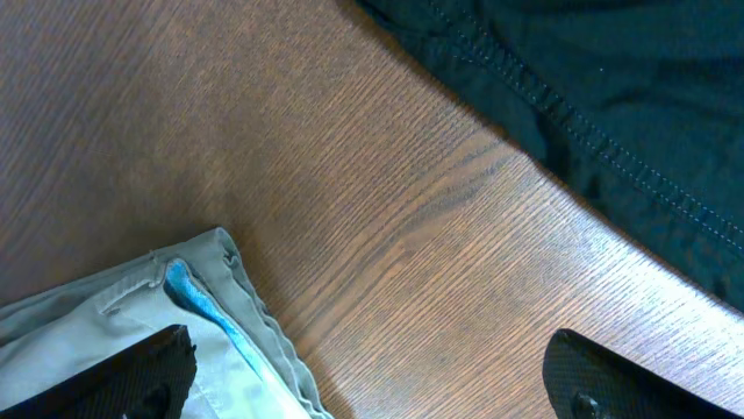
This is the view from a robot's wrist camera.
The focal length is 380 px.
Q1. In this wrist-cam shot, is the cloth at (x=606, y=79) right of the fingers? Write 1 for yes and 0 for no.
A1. 1

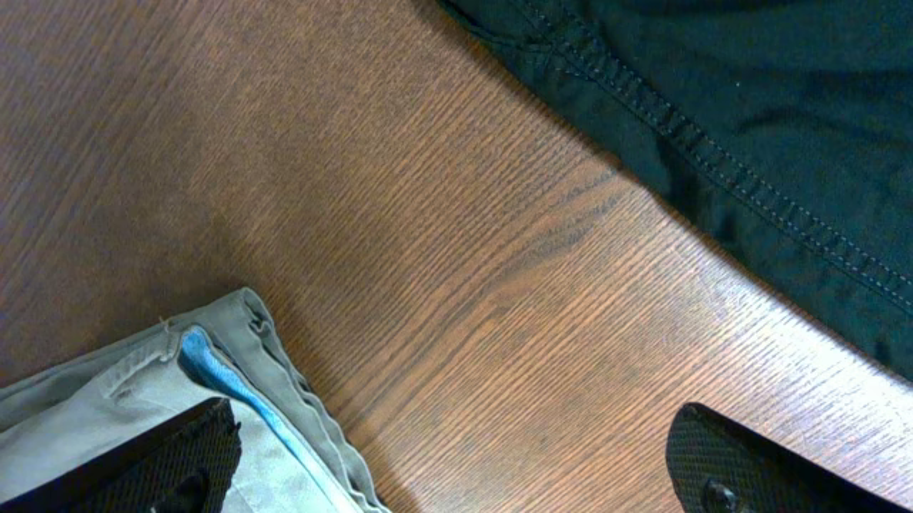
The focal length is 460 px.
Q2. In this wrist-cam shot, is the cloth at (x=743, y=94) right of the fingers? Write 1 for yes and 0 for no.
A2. 1

